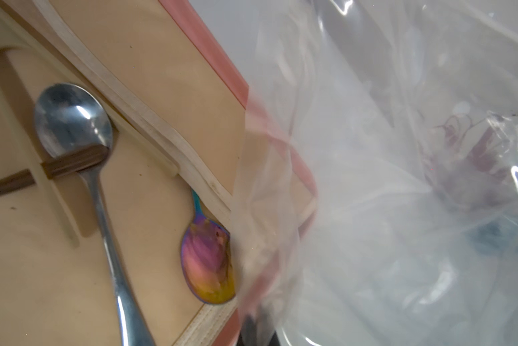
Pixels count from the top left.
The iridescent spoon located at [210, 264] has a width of 1.3 inches.
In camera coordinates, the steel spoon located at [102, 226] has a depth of 5.3 inches.
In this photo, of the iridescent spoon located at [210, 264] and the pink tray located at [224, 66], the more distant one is the pink tray.
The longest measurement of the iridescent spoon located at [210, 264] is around 2.6 inches.
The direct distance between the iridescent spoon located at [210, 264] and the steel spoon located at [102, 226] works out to 2.7 inches.
